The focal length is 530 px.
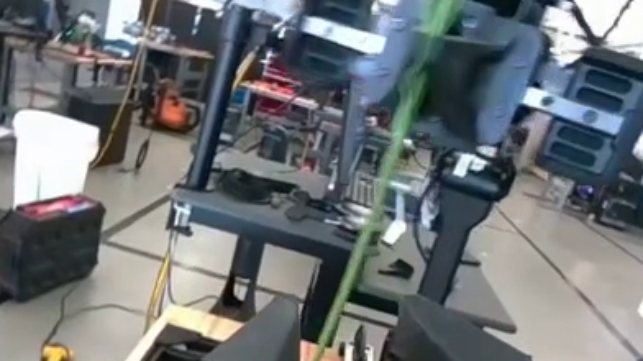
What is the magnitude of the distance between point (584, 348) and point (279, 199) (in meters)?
2.992

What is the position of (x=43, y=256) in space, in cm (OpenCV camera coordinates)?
(-123.3, 33.7, 228.2)

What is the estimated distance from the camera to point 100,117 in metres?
4.331

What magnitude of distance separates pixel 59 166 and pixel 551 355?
3088 millimetres

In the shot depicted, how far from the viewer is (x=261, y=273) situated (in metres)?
3.195

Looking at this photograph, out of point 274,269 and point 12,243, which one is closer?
point 12,243

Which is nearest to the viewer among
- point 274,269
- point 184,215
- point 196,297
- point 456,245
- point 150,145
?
point 456,245

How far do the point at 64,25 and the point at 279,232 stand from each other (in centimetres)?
467.6

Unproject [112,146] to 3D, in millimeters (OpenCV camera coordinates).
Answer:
(-1796, -284, 4521)

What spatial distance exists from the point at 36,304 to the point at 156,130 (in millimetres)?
3957

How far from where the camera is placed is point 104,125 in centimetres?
438.0

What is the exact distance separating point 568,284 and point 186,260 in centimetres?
333.7

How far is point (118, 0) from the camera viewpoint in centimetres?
517.8

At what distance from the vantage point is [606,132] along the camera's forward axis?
0.856ft

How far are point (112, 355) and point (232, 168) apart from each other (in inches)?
49.28

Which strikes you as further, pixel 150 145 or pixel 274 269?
pixel 150 145

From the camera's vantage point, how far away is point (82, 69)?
15.897 ft

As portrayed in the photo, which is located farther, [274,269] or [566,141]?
[274,269]

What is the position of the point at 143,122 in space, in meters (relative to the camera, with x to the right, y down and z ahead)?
(-1.965, -0.635, 5.848)

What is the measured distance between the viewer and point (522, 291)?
4.156 m

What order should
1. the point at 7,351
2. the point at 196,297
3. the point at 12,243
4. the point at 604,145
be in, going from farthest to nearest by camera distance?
the point at 196,297 → the point at 12,243 → the point at 7,351 → the point at 604,145

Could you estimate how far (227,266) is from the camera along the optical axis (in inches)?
123.36

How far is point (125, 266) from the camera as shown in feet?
9.293
